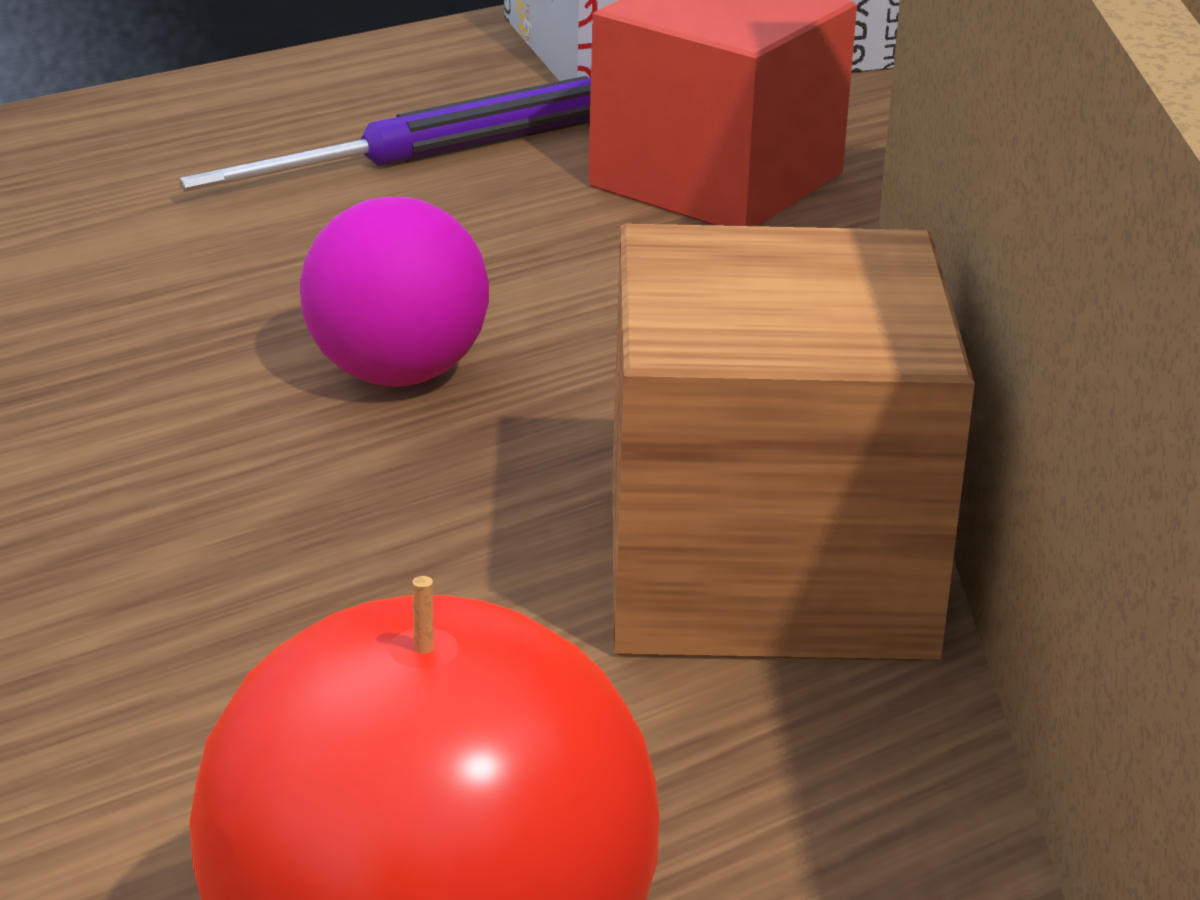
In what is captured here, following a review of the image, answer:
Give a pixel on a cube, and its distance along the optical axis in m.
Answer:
(785, 443), 0.373 m

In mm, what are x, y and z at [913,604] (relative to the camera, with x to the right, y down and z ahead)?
(52, 26, 389)

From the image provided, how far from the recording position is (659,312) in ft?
1.259

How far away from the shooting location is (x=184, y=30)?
237.6cm

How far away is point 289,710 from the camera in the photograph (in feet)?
0.961

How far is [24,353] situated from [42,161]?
99mm

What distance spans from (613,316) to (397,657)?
0.216 m

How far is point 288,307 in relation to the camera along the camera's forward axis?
502 mm

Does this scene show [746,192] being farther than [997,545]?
Yes

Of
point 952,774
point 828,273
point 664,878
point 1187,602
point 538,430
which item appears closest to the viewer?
point 1187,602

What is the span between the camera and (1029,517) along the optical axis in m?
0.366

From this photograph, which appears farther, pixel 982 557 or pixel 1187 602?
pixel 982 557

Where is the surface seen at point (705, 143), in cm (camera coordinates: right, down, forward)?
(2.4, -7.0, 53.4)

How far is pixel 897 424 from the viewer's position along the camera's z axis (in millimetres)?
371

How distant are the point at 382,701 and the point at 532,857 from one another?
0.088ft

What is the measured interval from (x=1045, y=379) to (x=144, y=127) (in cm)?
30.1

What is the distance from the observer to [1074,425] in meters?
0.338

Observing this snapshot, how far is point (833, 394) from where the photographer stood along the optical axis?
369 mm
